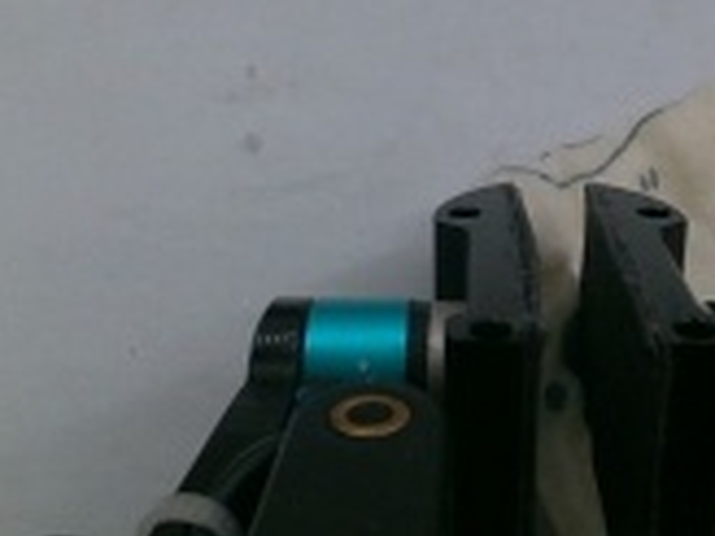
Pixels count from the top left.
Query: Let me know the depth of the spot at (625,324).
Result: Roughly 79 mm.
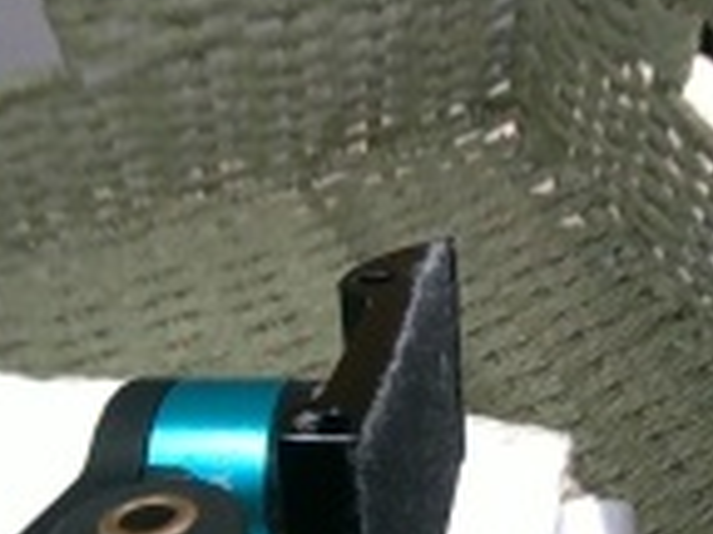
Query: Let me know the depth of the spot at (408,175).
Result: Roughly 375 mm.
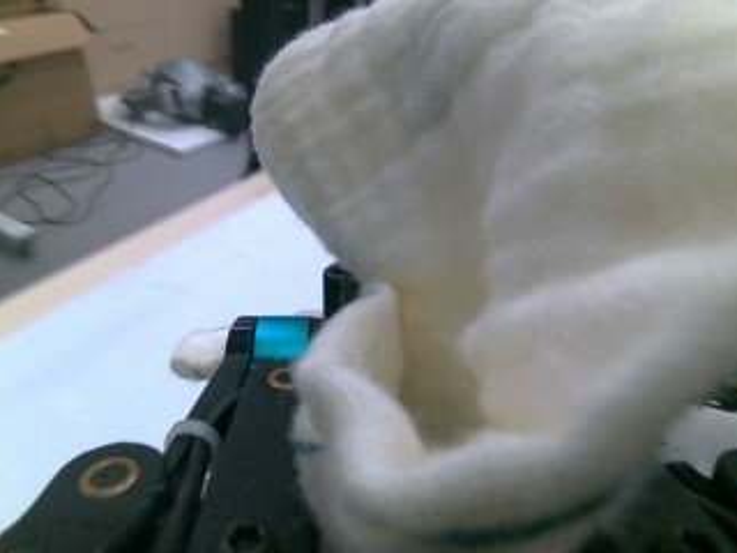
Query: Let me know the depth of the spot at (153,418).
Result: Roughly 330 mm.
